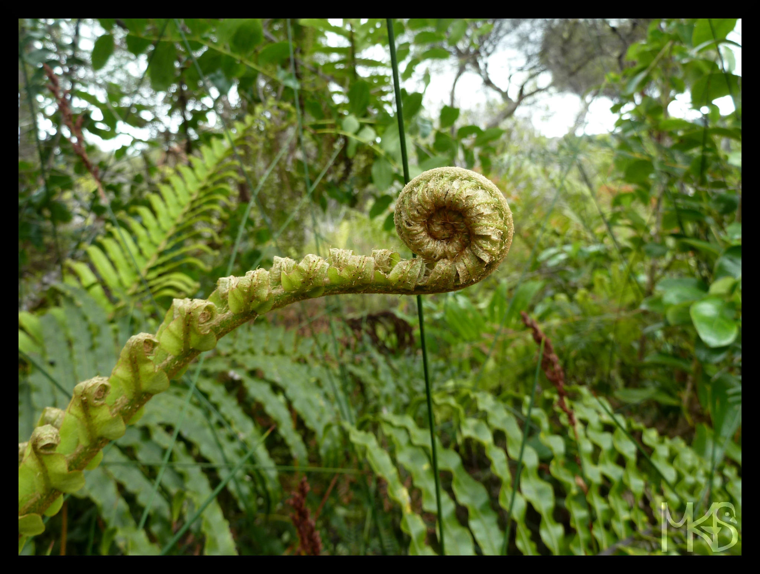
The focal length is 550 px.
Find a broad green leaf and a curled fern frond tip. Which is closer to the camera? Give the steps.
Broad green leaf: pixel (714, 321), depth ≈ 40.7 cm
Curled fern frond tip: pixel (454, 226), depth ≈ 14.9 cm
Depths: 14.9 < 40.7
Closer: curled fern frond tip
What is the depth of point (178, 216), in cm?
54.4
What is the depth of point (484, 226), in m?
0.14
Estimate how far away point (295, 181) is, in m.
0.58
